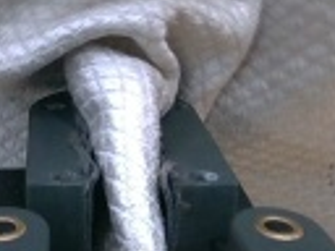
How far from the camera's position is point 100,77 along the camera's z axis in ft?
0.29

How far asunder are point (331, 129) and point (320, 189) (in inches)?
0.61

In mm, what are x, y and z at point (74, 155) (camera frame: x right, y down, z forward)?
(-14, 4, 82)

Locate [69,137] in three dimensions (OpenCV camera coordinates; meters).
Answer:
(-0.015, 0.002, 0.087)

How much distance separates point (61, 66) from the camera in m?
0.09

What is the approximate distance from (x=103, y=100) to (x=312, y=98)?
0.132 ft

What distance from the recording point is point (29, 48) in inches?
3.45

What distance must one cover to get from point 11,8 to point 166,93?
0.093ft

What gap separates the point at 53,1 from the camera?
0.289 ft

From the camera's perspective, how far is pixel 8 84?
0.09m

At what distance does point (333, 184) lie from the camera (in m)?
0.12

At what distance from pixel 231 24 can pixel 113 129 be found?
0.091ft

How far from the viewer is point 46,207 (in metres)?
0.07

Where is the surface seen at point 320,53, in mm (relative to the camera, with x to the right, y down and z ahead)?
(25, -12, 103)

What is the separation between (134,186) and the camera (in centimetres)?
8.1

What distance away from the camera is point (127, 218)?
0.259 feet

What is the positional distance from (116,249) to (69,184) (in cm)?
1.3
